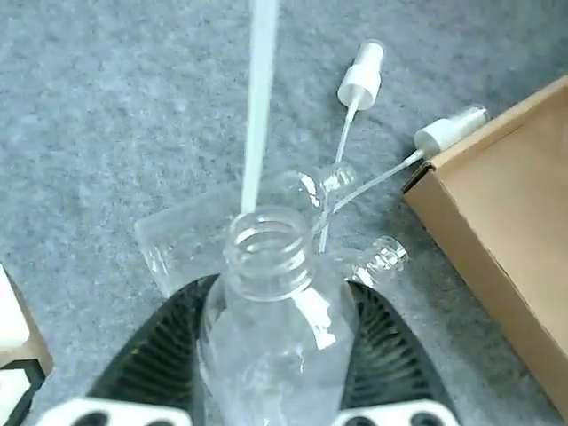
**Question:** What's the camera depth reading for the spot at pixel (153, 306)?
**Answer:** Roughly 0.202 metres from the viewpoint.

**Question:** What's the depth to the spot at pixel (76, 74)?
**Answer:** 0.239 metres or so.

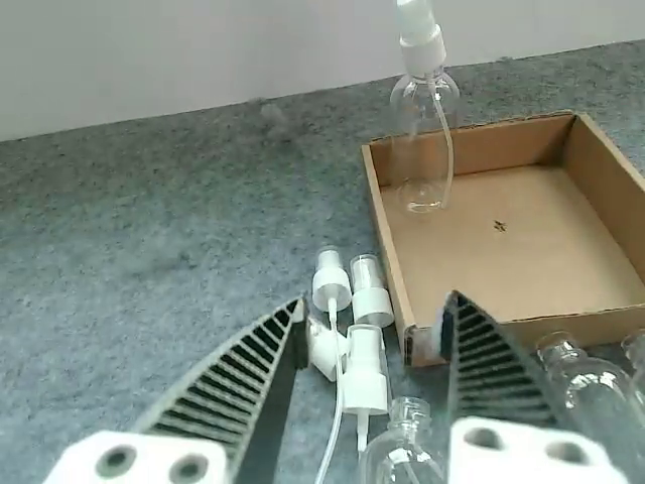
**Question:** What's the camera depth reading for the spot at pixel (220, 160)?
**Answer:** Roughly 0.386 metres from the viewpoint.

**Question:** What's the depth to the spot at pixel (356, 256)?
**Answer:** 0.300 metres or so.

